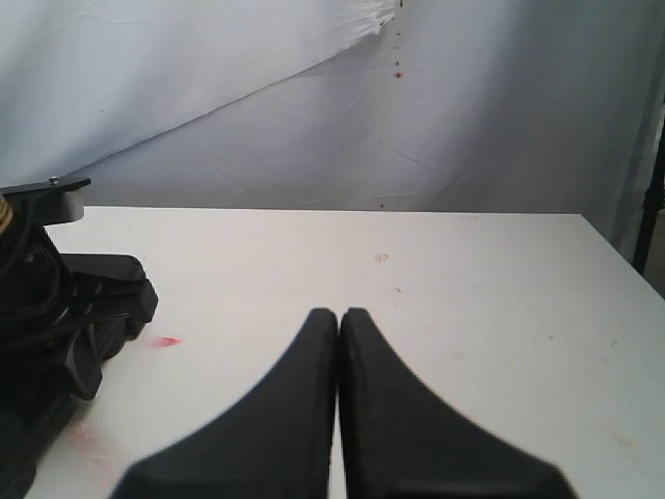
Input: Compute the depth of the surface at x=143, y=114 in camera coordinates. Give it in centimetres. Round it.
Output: The surface at x=143, y=114 sits about 92 centimetres away.
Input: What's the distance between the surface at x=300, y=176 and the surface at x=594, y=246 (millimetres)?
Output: It comes to 529 millimetres.
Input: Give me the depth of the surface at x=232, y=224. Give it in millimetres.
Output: About 669 millimetres from the camera.
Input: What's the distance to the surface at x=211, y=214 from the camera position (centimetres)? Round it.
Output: 69 centimetres.
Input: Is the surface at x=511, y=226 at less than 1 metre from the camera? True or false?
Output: true
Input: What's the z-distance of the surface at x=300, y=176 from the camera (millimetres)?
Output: I'd say 972 millimetres.
